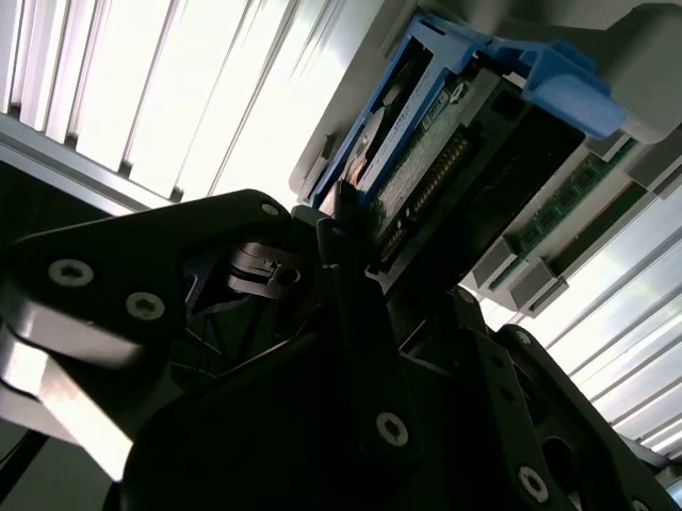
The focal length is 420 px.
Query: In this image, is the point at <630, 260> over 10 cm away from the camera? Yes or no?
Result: Yes.
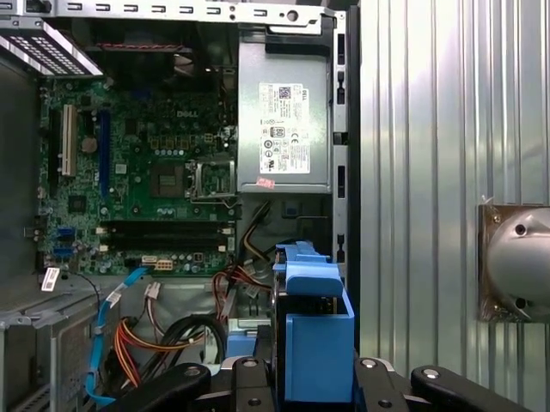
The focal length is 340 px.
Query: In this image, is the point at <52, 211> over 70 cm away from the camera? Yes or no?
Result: No.
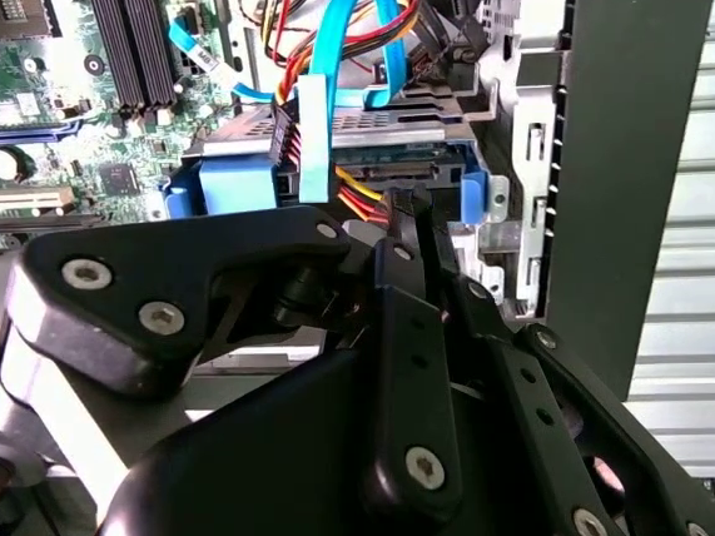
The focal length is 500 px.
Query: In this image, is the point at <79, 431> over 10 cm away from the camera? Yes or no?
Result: No.
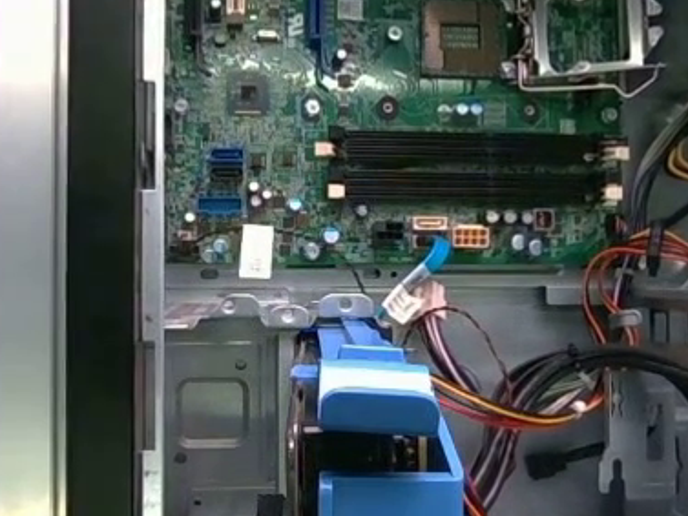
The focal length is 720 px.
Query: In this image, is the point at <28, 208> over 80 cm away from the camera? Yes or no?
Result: No.
